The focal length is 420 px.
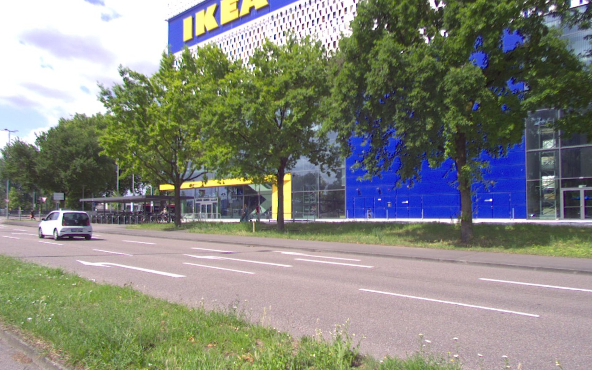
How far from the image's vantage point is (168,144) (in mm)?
32255

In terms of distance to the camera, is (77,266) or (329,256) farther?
(329,256)

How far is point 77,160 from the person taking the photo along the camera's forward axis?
48542 mm

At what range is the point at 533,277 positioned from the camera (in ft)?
34.3

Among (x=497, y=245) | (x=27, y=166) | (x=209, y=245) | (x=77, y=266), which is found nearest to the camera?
(x=77, y=266)

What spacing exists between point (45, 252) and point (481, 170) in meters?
17.2

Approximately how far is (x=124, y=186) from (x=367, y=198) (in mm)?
51766

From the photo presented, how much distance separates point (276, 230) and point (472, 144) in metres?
12.7

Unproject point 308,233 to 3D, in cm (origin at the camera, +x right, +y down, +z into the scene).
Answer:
(80, 298, 2667)

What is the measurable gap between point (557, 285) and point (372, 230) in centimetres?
1696

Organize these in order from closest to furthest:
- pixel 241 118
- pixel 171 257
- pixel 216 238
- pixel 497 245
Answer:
pixel 171 257 < pixel 497 245 < pixel 241 118 < pixel 216 238

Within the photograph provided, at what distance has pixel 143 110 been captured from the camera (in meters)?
33.6

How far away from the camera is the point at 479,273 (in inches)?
433

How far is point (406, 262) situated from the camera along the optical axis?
14.2m

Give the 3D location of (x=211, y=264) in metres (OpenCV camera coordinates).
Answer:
(-2.37, 2.19, 12.05)

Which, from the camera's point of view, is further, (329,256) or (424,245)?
(424,245)

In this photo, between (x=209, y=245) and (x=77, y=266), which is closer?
(x=77, y=266)

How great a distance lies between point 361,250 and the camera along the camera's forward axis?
1744 cm

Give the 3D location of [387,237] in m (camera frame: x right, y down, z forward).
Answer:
(4.87, 2.70, 22.27)

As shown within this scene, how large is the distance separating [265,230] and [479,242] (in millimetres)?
15511

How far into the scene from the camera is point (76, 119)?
70321 millimetres

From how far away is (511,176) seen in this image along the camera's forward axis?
108ft

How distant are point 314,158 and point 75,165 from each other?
104 ft
